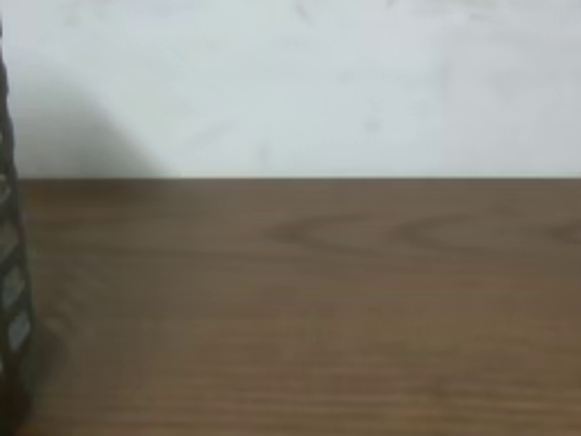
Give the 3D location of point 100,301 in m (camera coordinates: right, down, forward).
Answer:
(-0.116, 0.053, 0.476)

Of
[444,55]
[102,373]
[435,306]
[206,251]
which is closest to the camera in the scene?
[102,373]

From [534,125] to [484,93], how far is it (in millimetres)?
51

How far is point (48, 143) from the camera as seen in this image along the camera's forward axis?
2.107 ft

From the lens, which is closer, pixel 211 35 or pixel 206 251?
pixel 206 251

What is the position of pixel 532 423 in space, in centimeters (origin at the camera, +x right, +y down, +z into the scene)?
(12.0, 10.2, 34.5)

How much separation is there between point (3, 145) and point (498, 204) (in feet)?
1.225

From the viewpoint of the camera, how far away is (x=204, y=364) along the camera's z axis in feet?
1.337

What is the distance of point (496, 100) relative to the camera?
59.0cm

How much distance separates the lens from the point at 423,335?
1.377ft

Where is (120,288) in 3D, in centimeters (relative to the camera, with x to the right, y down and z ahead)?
(-10.6, 4.6, 48.9)

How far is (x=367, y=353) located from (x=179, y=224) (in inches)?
8.44

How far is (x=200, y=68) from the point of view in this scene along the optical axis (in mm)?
603

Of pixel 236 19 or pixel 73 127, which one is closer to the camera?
pixel 236 19

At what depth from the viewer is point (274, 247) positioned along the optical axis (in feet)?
1.728

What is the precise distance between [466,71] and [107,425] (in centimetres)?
38.3

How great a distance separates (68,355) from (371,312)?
17.4cm

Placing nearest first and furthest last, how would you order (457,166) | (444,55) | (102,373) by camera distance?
(102,373)
(444,55)
(457,166)

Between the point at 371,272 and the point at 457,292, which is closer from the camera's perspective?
the point at 457,292

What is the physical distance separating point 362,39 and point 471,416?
1.080ft

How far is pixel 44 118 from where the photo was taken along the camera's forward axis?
0.633m

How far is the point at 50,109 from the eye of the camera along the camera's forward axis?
2.065 feet

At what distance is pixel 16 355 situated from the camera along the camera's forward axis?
357 mm
